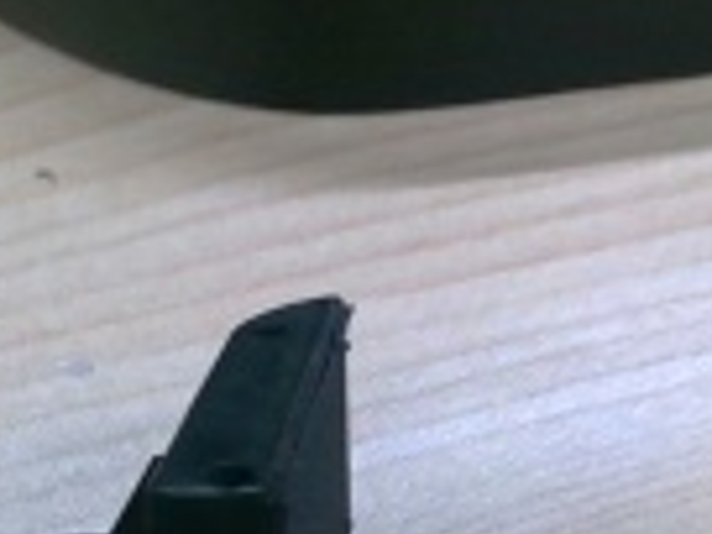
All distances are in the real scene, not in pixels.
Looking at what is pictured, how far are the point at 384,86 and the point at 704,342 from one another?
2.33 inches

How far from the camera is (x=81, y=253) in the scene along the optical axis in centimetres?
15.3

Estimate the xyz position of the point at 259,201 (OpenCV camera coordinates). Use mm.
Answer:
(-13, -9, 162)

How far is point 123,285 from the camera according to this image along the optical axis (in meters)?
0.151

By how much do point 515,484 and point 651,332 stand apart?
1.28 inches

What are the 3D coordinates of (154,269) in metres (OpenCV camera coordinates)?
(-0.026, 0.001, 0.153)

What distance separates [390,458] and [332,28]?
0.194 ft

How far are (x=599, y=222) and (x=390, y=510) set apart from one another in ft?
0.188

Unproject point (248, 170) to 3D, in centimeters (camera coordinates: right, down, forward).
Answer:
(-1.5, -1.4, 16.5)

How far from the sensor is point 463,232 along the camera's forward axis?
163 millimetres

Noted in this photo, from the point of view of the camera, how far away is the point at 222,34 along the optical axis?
0.159 meters

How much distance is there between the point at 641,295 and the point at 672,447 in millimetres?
24

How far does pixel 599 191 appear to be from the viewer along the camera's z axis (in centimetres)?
17.1

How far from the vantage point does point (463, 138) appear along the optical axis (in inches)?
6.82

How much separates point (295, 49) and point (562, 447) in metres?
0.066

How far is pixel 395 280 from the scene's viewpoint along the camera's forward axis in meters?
0.157

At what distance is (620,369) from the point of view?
15.3 cm

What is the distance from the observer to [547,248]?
16.3 centimetres
